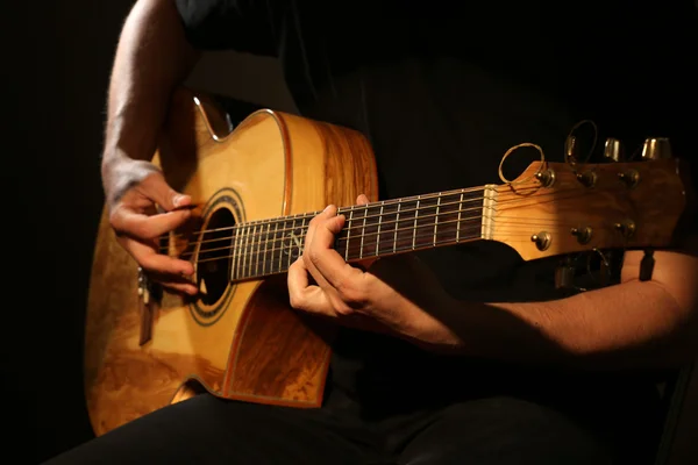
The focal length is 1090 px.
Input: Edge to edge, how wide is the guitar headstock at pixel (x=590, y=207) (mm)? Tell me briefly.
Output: Maybe 63 mm.
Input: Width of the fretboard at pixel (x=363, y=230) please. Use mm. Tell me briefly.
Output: Around 44 mm, I'd say.
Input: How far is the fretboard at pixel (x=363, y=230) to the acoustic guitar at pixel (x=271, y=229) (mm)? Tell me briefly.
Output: Roughly 138 mm in a straight line.
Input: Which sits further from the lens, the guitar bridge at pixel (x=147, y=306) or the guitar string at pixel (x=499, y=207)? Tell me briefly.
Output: Probably the guitar bridge.
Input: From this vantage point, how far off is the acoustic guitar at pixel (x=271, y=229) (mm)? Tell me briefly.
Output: About 1056 mm.
